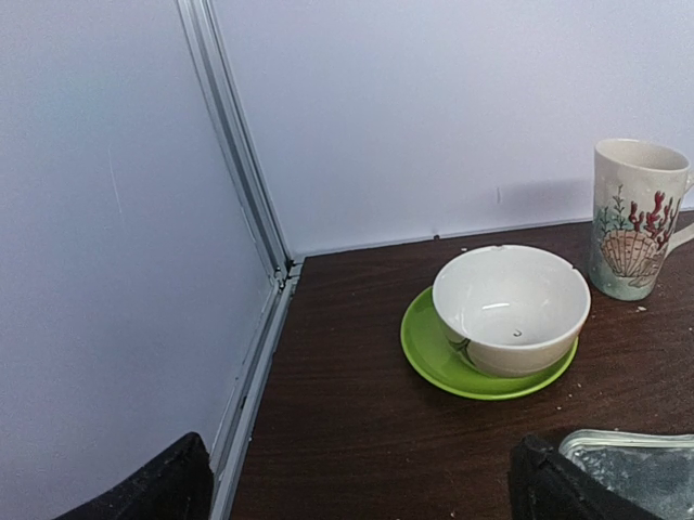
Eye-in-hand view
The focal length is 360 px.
Which is the far one, the white bowl @ (510, 309) or the surface at (80, 54)?
Answer:
I think the white bowl @ (510, 309).
Which is the far one, the shell-printed mug @ (635, 217) or the surface at (258, 364)?
Answer:
I think the surface at (258, 364).
Which is the far one, the surface at (509, 364) or the green saucer @ (433, 346)?
Answer:
I think the green saucer @ (433, 346).
Which is the far one, the surface at (86, 297) or the surface at (607, 502)?
Answer:
I think the surface at (86, 297).
Which is the far one, the surface at (659, 242) or the surface at (437, 105)?
Answer:
I think the surface at (437, 105).
Now find how far the surface at (607, 502) is from the green saucer @ (433, 346).
Answer:
~24.2 cm
need distance the shell-printed mug @ (635, 217) to the white bowl @ (510, 309)
Answer:
~13.8 cm
